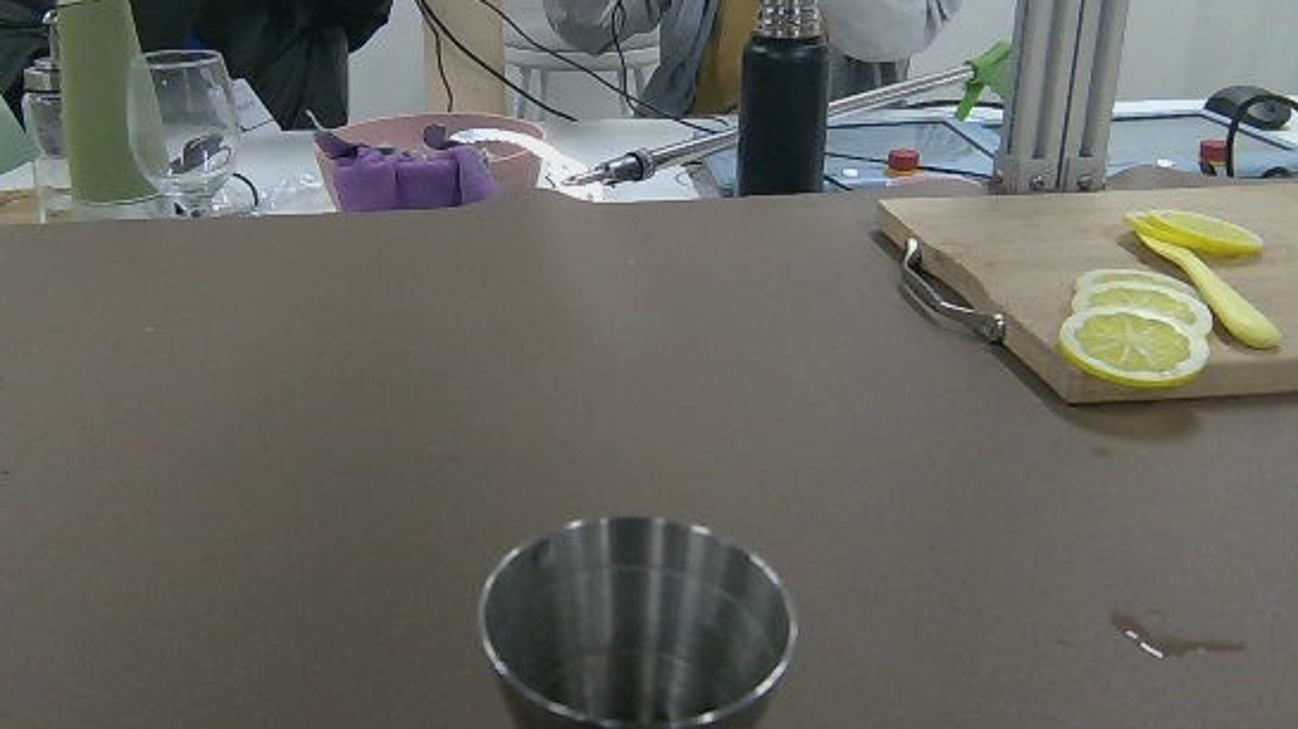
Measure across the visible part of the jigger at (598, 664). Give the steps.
Actual size ≈ 4.6 cm
Opposite edges: (494, 664), (787, 664)
Size in the image = 787 − 494 = 293 px
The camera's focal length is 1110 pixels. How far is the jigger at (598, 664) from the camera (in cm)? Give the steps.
Depth = focal length × actual size / size in the image = 1110 × 4.6 / 293 = 17.4 cm
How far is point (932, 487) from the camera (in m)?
0.41
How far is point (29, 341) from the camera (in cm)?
54.3
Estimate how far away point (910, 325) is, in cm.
54.6
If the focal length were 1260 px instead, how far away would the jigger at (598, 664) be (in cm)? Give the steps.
Depth = focal length × actual size / size in the image = 1260 × 4.6 / 293 = 19.8 cm
